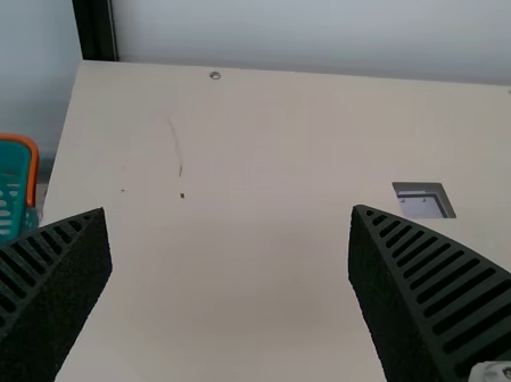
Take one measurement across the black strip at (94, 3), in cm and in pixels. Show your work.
Actual size ≈ 4.1 cm
Opposite edges: (73, 7), (109, 1)
Apparent size = √((109 − 73)² + (7 − 1)²) = 36 px
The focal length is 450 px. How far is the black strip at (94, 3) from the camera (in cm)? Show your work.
Depth = focal length × actual size / apparent size = 450 × 4.1 / 36 = 51.2 cm
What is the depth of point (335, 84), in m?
0.593
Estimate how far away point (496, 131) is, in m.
0.580
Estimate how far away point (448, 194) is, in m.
0.495
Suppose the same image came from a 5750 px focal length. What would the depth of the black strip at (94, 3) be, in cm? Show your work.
Depth = focal length × actual size / apparent size = 5750 × 4.1 / 36 = 654.9 cm
